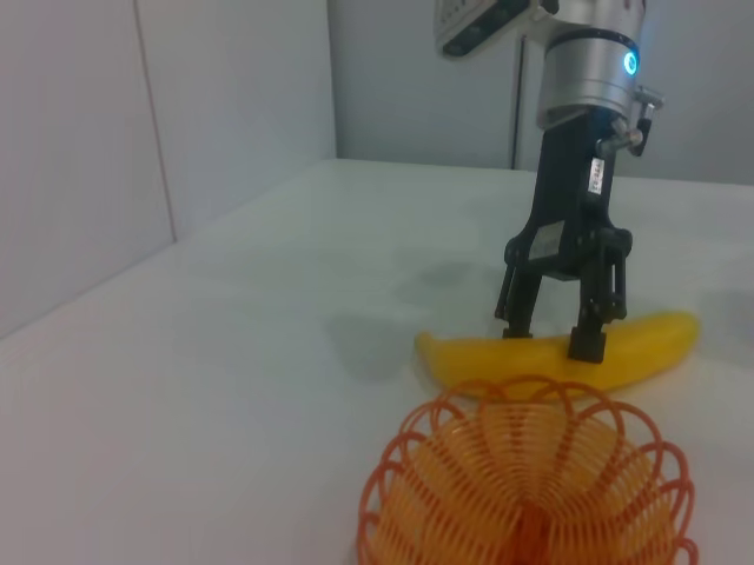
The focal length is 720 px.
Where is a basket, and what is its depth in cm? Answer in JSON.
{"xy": [530, 494], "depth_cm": 33.5}
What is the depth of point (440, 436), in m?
0.34
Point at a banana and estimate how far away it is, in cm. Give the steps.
Location: (660, 341)
Edge pixels: (429, 370), (693, 346)
Size in the image = sqrt((693 - 429)^2 + (370 - 346)^2) = 265 px
Physical size ≈ 17.0 cm
Distance from the camera = focal length * physical size / size in the image = 720 * 17.0 / 265 = 46.2 cm
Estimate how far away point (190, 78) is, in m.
0.70
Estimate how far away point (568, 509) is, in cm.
33.0
